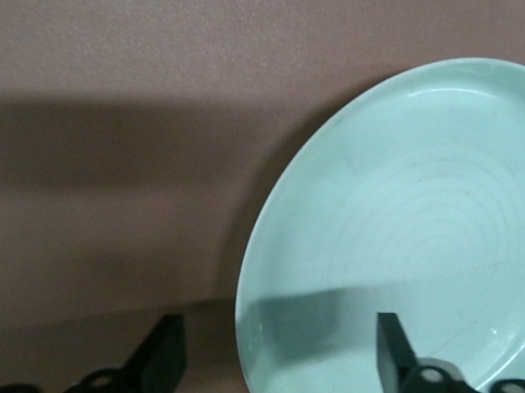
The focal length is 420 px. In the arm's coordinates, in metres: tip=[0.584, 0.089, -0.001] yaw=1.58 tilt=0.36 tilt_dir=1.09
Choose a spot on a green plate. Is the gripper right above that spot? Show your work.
Green plate: pixel (450, 204)
Spot straight below the gripper: (277, 325)
Offset right in the picture ≈ 0.081 m
Offset up in the picture ≈ 0.039 m
Picture right, in the arm's axes = (cos(yaw), sin(yaw)) = (cos(1.58), sin(1.58)) = (-0.009, 1.000)
Picture up, in the arm's axes = (-sin(yaw), cos(yaw)) = (-1.000, -0.009)
Move = offset right × picture right + offset up × picture up = 0.081 × (-0.009, 1.000) + 0.039 × (-1.000, -0.009) = (-0.040, 0.081) m
Target = tip + move = (0.584, 0.089) + (-0.040, 0.081) = (0.544, 0.170) m
Distance to move = √((-0.040)² + 0.081²) = 0.090 m
Lined up (within 0.02 m)? 0.090 ≥ 0.02, so no
